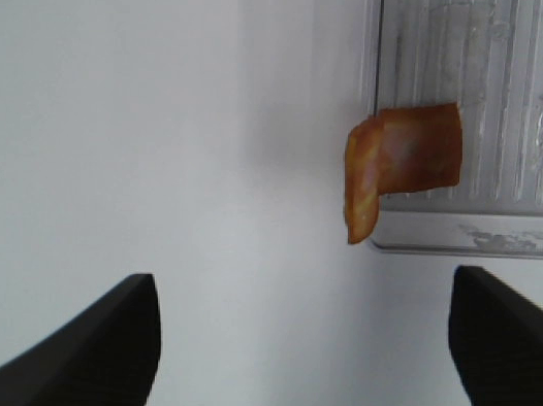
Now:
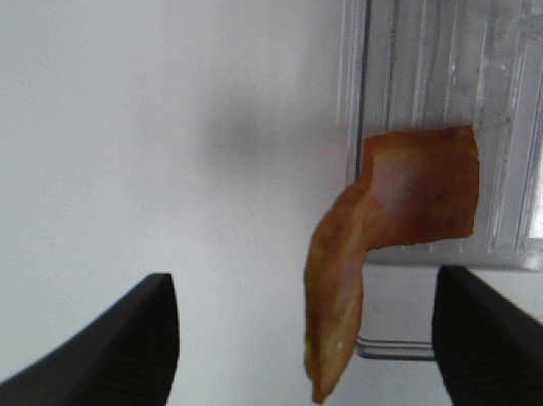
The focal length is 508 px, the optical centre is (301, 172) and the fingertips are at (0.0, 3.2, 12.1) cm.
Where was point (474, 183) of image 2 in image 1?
[458, 146]
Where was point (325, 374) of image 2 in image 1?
[356, 228]
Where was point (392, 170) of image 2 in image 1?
[399, 135]
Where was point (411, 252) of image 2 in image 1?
[414, 200]
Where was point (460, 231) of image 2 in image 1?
[450, 181]
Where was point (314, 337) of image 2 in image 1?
[350, 199]
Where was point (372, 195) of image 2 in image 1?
[384, 151]
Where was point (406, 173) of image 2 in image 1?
[408, 139]
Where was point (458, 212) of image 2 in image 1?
[448, 167]
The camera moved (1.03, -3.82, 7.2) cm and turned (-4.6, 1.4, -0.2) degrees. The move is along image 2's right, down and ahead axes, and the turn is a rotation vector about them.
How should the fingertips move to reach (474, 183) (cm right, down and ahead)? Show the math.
Same point in image 1: (458, 146)
Lens distortion: small
With the camera's turn undone = (458, 146) rotated by (4.6, -1.4, 0.2) degrees = (446, 106)
Shift in y = 106 − 183 = -77 px
Pixels from centre = 106 − 172 = -66 px
Depth = (focal length × move down − pixels from centre × move ahead) ÷ shift = (508 × (-3.82) − (-66) × 7.2) ÷ (-77) = (-1940.56 − (-475.2)) ÷ (-77) = -1465.36 ÷ (-77) = 19.0 cm
Right of the camera = (x − centre x) × depth ÷ focal length = (474 − 301) × 19.0 ÷ 508 = 6.5 cm
Down from the camera = (y − centre y) × depth ÷ focal length = (183 − 172) × 19.0 ÷ 508 = 0.4 cm
Offset = (right, down, depth) − fingertips = (6.5, 0.4, 19.0) − (0.0, 3.2, 12.1) = (6.5, -2.8, 6.9) cm
Between the fingers? no
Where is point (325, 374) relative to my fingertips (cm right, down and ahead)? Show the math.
Same point in image 1: (356, 228)
Lens distortion: small
With the camera's turn undone = (356, 228) rotated by (4.6, -1.4, 0.2) degrees = (343, 187)
Shift in y = 187 − 374 = -187 px
Pixels from centre = 187 − 172 = 15 px
Depth = (focal length × move down − pixels from centre × move ahead) ÷ shift = (508 × (-3.82) − 15 × 7.2) ÷ (-187) = (-1940.56 − 108) ÷ (-187) = -2048.56 ÷ (-187) = 11.0 cm
Right of the camera = (x − centre x) × depth ÷ focal length = (325 − 301) × 11.0 ÷ 508 = 0.5 cm
Down from the camera = (y − centre y) × depth ÷ focal length = (374 − 172) × 11.0 ÷ 508 = 4.4 cm
Offset = (right, down, depth) − fingertips = (0.5, 4.4, 11.0) − (0.0, 3.2, 12.1) = (0.5, 1.2, -1.1) cm
Between the fingers? yes
